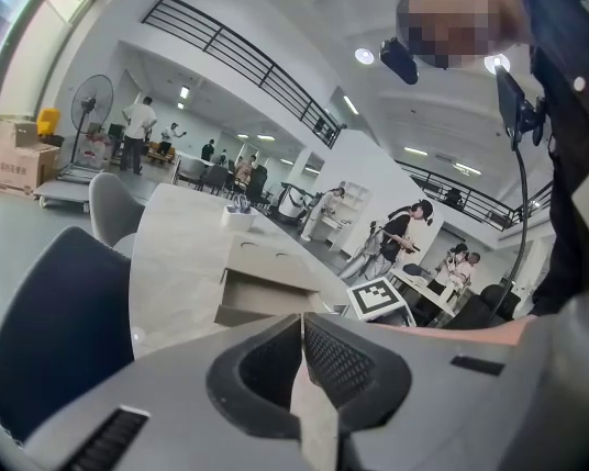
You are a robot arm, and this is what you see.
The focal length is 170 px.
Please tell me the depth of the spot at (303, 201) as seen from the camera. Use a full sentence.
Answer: Relative to the camera, the spot at (303, 201) sits at a depth of 4.57 m.
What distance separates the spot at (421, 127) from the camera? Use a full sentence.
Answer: Along the camera's viewing axis, the spot at (421, 127) is 4.70 m out.
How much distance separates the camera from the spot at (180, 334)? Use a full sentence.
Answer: Along the camera's viewing axis, the spot at (180, 334) is 0.20 m out.
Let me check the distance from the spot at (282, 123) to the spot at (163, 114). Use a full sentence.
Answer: Measured point to point, the spot at (282, 123) and the spot at (163, 114) are 4.34 m apart.
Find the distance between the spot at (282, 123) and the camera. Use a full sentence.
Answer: The spot at (282, 123) appears at a camera distance of 3.70 m.
